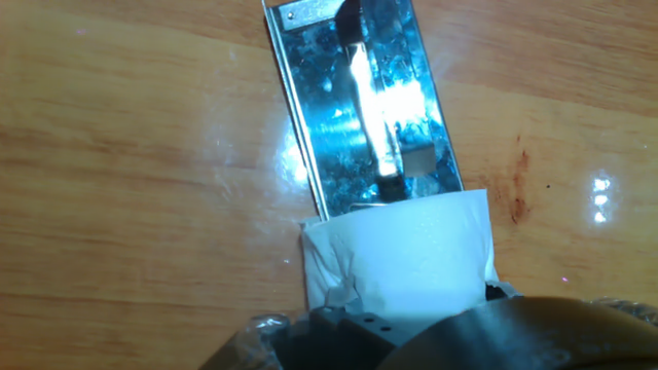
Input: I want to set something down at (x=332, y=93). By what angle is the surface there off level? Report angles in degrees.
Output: 2 deg
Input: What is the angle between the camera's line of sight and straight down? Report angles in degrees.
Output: 7 deg
